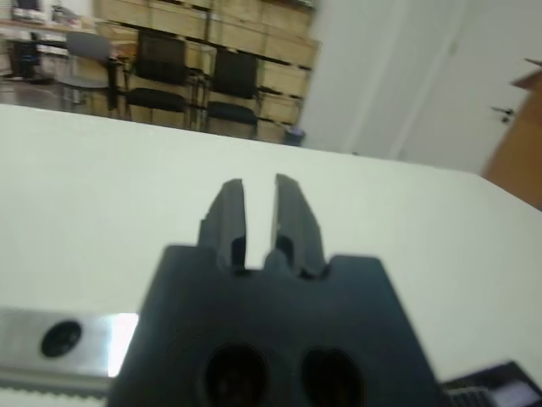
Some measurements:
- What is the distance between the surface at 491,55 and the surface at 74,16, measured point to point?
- The real-world distance between the surface at 491,55 and the surface at 74,16 is approximately 13.2 feet.
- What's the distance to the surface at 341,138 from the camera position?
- The surface at 341,138 sits 9.9 feet from the camera.
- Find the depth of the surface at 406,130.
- The depth of the surface at 406,130 is 9.6 feet.
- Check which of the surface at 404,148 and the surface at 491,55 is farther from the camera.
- Of the two, the surface at 404,148 and the surface at 491,55, the farther is the surface at 404,148.
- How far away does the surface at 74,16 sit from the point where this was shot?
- From where the picture was taken, the surface at 74,16 is about 8.3 feet away.
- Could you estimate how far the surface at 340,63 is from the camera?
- The z-distance from the camera to the surface at 340,63 is 8.6 feet.
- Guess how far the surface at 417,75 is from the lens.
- The camera sees the surface at 417,75 at a depth of 8.8 feet.
